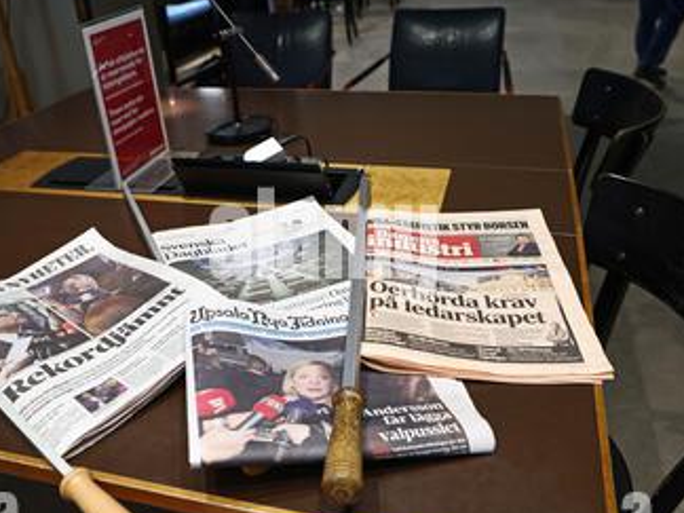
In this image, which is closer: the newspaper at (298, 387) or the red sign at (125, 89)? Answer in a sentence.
It's the newspaper.
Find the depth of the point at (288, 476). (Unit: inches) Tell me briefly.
Roughly 36.4 inches.
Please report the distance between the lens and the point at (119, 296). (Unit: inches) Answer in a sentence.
Its depth is about 46.4 inches.
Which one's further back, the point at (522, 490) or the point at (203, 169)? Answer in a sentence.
The point at (203, 169), it's more distant.
